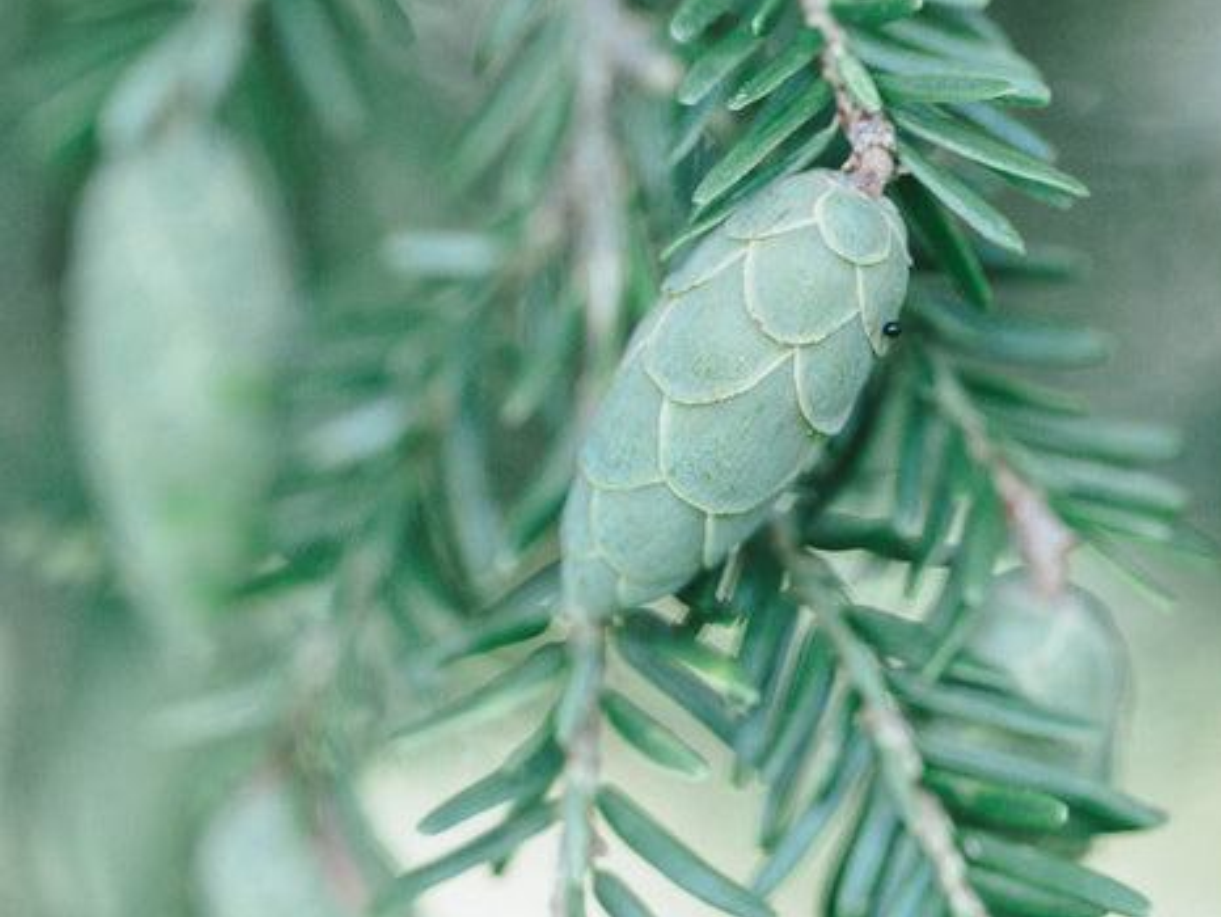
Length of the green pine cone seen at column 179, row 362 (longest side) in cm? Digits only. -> 2.1
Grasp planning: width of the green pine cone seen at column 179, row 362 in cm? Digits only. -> 0.8
